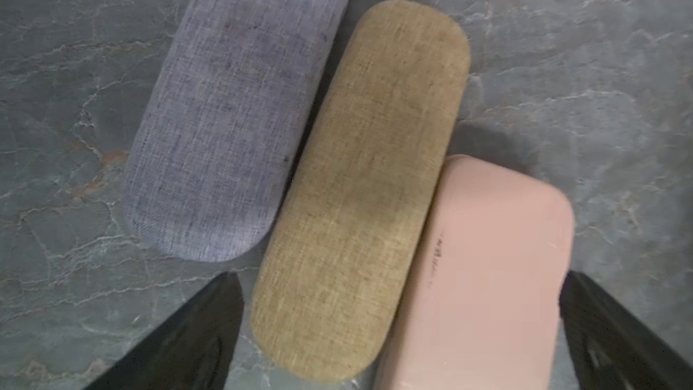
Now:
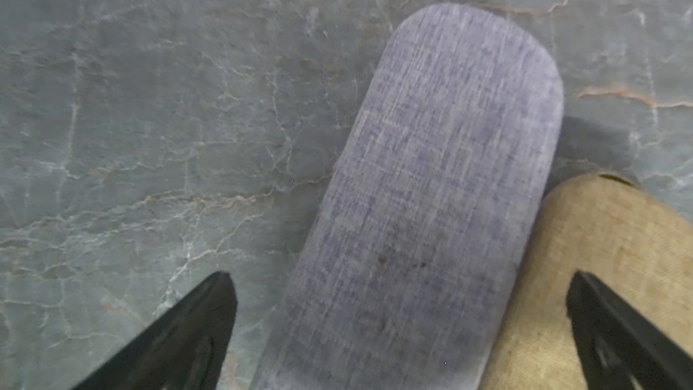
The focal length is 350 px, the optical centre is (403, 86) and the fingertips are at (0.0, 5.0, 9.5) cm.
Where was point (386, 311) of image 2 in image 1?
[231, 56]
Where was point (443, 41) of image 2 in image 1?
out of view
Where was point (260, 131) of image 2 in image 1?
out of view
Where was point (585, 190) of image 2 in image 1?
[381, 3]
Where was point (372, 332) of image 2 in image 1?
[221, 69]
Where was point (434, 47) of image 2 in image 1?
out of view
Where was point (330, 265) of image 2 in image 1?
[192, 34]
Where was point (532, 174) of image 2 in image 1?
out of view
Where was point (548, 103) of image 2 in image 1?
out of view
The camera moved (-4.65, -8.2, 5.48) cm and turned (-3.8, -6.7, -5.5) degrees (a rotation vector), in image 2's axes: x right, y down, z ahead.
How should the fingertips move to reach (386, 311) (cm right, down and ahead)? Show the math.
Match in image 1: (231, 56)
Lens distortion: small
With the camera's turn undone = (231, 56) rotated by (3.8, 6.7, 5.5) degrees = (282, 21)
Disparity in y = 21 - 311 = -290 px
Pixels from centre = 21 - 86 = -65 px
Depth = (focal length · move down - pixels from centre · move ahead) / disparity = (350 · (-8.2) - (-65) · 5.48) / (-290) = (-2870 - (-356.2)) / (-290) = -2513.8 / (-290) = 8.7 cm
Right of the camera ≈ -0.4 cm
Down from the camera ≈ 5.2 cm
From the fingertips = (right, down, depth) - fingertips = (-0.4, 5.2, 8.7) - (0.0, 5.0, 9.5) = (-0.4, 0.2, -0.8) cm
Would the fingertips close on that exact spot? yes
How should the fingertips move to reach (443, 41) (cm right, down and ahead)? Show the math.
Match in image 1: out of view, so can't triangulate
Estimated depth ≈ 10.5 cm
Right of the camera = (x - centre x) · depth / focal length = (443 - 403) · 10.5 / 350 = 1.2 cm
Down from the camera = (y - centre y) · depth / focal length = (41 - 86) · 10.5 / 350 = -1.4 cm
From the fingertips = (right, down, depth) - fingertips = (1.2, -1.4, 10.5) - (0.0, 5.0, 9.5) = (1.2, -6.4, 1.0) cm
Would the fingertips close on that exact spot? no
